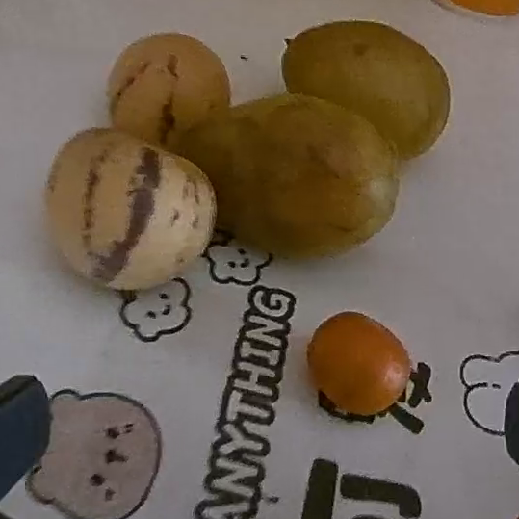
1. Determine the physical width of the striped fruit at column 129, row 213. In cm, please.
It measures about 4.7 centimetres.
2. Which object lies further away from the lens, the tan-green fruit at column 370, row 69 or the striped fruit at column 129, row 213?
That would be the tan-green fruit.
